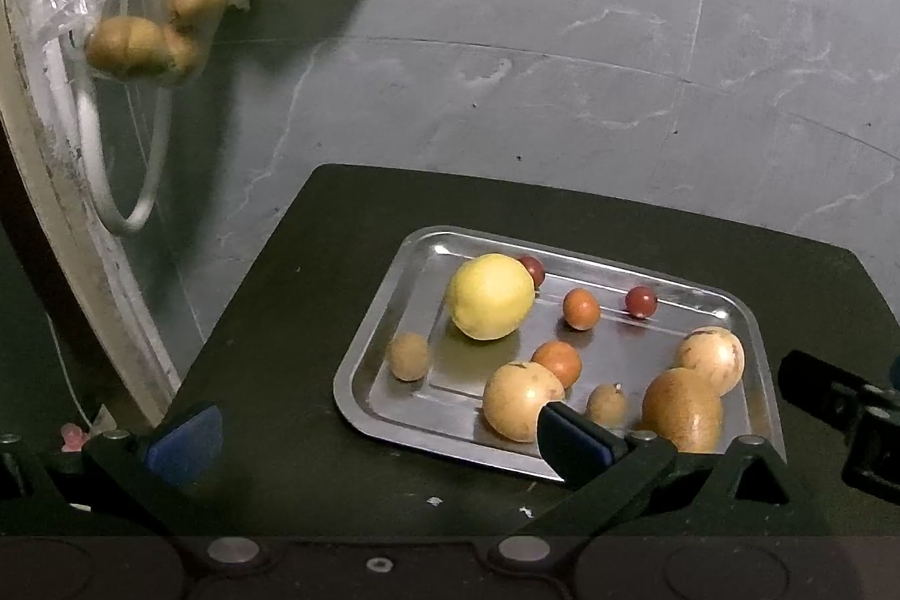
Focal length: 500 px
I need the width of the big yellow fruit @ <490, 298>. (Unit: millimetres)
About 58 mm.
How much distance separates the camera from the steel tray (millimetres)?
287 mm, roughly.
Which is nearest the camera out of the big yellow fruit @ <490, 298> and the tan round fruit @ <519, 388>?
The tan round fruit, by the look of it.
